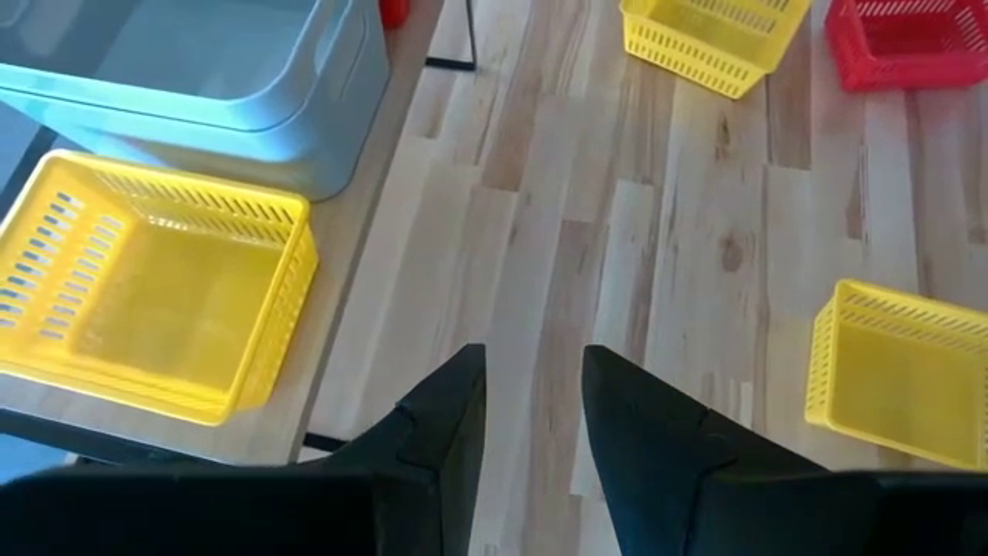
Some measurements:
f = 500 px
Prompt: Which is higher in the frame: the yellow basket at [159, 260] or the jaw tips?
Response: the yellow basket at [159, 260]

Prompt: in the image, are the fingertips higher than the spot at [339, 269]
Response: no

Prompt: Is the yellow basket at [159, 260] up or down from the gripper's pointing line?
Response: down

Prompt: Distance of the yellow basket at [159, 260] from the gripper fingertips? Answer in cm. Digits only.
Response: 28.8

